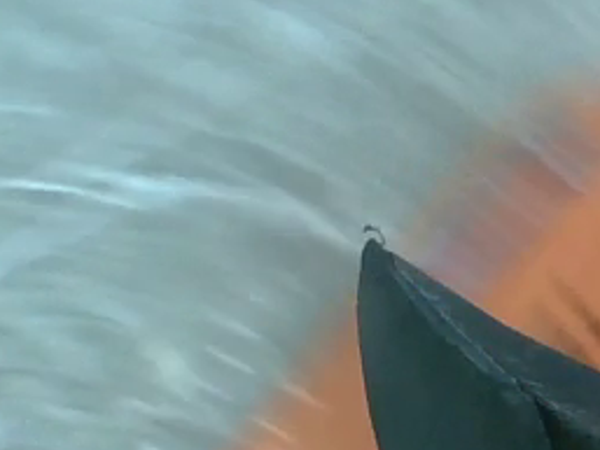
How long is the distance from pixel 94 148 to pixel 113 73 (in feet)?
0.12

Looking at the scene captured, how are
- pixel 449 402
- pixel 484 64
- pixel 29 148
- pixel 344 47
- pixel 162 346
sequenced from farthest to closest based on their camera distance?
pixel 484 64, pixel 344 47, pixel 162 346, pixel 29 148, pixel 449 402

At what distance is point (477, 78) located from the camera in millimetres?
505

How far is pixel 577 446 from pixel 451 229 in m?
0.43

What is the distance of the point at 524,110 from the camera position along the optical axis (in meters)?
0.52

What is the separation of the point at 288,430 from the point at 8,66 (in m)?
0.22

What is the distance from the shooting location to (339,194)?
477 mm

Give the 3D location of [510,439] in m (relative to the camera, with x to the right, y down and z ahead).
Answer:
(0.019, 0.019, 0.089)

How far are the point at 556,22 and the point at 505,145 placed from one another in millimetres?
76

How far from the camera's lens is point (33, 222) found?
16.47 inches

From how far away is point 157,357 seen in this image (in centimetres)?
44.3

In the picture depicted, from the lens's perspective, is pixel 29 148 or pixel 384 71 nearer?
pixel 29 148

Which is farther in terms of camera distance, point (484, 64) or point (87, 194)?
point (484, 64)

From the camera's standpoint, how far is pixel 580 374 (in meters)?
0.10

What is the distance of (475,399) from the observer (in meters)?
0.10

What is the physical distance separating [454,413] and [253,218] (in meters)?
0.36

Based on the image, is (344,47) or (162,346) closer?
(162,346)

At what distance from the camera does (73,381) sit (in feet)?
1.40

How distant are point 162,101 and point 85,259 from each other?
0.09 metres

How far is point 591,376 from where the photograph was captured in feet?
0.32

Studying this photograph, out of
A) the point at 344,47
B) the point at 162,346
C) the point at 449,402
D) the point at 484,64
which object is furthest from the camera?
the point at 484,64

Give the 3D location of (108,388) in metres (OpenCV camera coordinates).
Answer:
(-0.091, 0.077, 0.434)

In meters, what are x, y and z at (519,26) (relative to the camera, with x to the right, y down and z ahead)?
(0.117, -0.108, 0.514)
